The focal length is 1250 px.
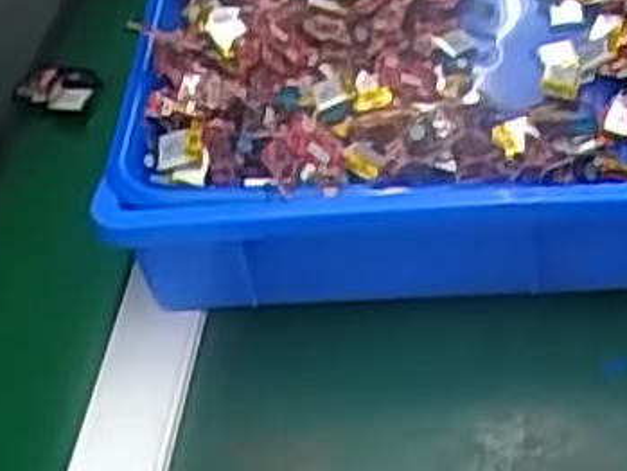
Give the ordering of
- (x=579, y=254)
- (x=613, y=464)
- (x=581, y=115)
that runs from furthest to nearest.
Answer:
(x=581, y=115) > (x=579, y=254) > (x=613, y=464)

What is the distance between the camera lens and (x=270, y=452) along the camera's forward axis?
0.52 metres

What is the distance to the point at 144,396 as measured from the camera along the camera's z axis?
0.55 metres

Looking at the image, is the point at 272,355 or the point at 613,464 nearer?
the point at 613,464

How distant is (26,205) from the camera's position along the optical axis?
0.80 meters

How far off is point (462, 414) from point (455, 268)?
6.7 centimetres

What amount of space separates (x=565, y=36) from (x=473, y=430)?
8.82 inches

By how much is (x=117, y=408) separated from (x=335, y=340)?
9.9cm

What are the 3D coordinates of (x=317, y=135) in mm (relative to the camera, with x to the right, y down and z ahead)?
(2, -43, 538)

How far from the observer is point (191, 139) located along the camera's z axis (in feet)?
1.86

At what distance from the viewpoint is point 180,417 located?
0.53m

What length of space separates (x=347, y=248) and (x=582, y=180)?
0.341 feet

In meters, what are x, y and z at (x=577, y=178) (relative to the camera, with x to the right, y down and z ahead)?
(0.111, -0.024, 0.520)

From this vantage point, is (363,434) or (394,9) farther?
(394,9)

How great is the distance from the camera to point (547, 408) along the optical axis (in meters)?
0.50

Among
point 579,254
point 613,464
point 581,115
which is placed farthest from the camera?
point 581,115

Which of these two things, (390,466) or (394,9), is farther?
(394,9)

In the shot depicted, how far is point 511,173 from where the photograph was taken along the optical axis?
53.4 cm

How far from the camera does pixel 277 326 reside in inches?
22.73

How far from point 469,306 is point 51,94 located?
1.025 ft

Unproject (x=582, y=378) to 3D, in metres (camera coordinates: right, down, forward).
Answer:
(0.113, 0.060, 0.514)

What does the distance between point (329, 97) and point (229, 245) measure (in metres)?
0.10

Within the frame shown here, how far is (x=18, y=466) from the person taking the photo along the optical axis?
0.70 metres
